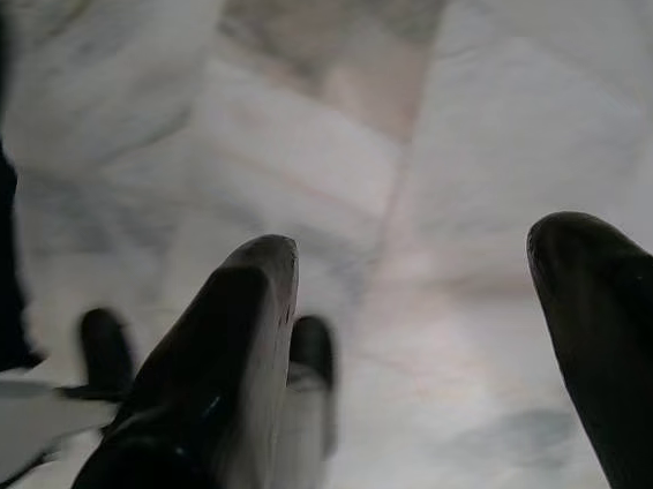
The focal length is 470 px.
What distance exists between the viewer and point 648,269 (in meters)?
0.070

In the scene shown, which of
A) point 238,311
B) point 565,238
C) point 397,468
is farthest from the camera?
point 397,468

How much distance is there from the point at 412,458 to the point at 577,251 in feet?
2.056

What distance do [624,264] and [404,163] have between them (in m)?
0.584

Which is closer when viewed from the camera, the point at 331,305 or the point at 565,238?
the point at 565,238

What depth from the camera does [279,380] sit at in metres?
0.080

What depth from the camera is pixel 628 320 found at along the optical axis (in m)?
0.065

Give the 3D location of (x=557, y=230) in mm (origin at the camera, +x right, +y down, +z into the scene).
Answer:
(46, -3, 91)

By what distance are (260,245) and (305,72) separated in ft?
2.008

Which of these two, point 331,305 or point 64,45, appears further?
point 64,45

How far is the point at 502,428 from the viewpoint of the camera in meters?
0.630

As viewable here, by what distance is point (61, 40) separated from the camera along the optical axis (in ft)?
2.811

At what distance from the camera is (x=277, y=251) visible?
8.9 centimetres

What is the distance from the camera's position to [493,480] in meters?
0.631

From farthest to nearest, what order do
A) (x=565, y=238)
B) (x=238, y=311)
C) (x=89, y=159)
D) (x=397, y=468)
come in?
(x=89, y=159), (x=397, y=468), (x=565, y=238), (x=238, y=311)

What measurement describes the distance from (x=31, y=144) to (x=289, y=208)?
0.534 metres

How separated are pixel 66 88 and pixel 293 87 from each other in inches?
18.58

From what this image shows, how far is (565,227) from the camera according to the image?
0.091m

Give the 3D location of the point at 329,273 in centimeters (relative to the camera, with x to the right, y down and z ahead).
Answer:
(0.4, 4.0, 64.0)

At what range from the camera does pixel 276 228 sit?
0.645 metres

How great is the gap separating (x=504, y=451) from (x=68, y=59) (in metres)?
0.970

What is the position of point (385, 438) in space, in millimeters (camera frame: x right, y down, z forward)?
(81, 263, 634)

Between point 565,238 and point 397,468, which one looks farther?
point 397,468
